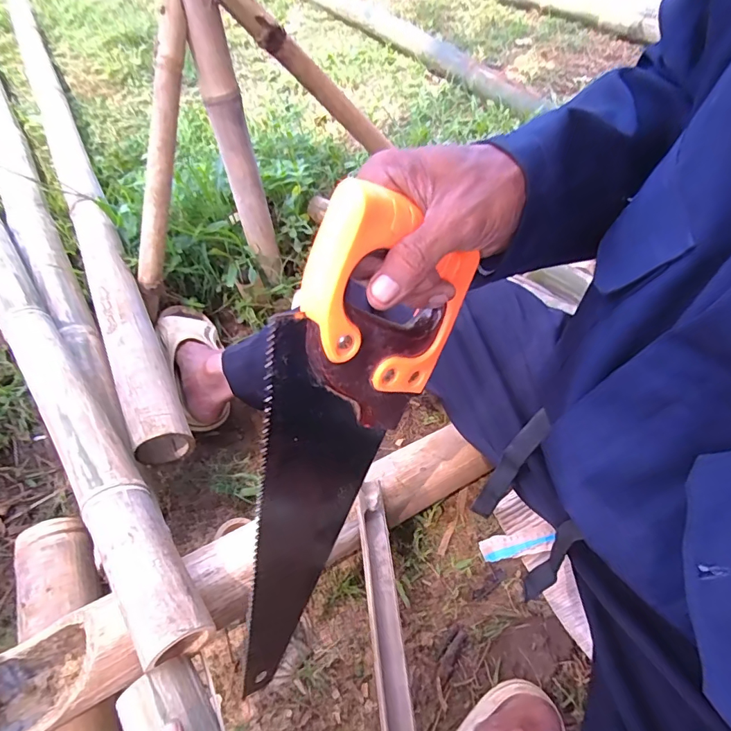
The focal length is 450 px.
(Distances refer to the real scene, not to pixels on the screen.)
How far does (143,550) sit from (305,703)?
0.269 m

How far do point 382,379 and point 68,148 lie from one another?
1.170m

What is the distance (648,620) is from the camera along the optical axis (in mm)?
285

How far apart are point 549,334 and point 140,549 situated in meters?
0.462

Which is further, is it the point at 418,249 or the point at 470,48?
the point at 470,48

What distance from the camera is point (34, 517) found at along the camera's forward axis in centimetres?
68.9

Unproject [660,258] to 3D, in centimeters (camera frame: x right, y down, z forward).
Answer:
(14.8, -5.3, 22.7)

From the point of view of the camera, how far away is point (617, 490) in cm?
26.2

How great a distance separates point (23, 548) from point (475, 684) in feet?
1.946

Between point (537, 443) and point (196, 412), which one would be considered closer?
point (537, 443)

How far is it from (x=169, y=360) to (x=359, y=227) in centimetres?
66.2

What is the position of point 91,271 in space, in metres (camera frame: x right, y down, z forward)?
(-0.447, -0.151, 0.768)

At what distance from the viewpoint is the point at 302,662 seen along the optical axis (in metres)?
0.536

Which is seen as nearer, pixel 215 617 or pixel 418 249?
pixel 418 249

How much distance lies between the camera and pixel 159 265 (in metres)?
0.811

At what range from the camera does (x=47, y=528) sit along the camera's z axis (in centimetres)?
59.5

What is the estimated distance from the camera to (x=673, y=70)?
0.300m

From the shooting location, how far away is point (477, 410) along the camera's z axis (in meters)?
0.506

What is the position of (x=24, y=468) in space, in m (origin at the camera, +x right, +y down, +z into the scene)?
(-0.550, 0.169, 0.743)

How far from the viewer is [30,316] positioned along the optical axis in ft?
2.246

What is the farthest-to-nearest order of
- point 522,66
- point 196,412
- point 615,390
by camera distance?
point 522,66 → point 196,412 → point 615,390

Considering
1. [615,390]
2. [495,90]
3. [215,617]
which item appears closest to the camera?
[615,390]

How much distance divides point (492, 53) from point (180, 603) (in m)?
1.825
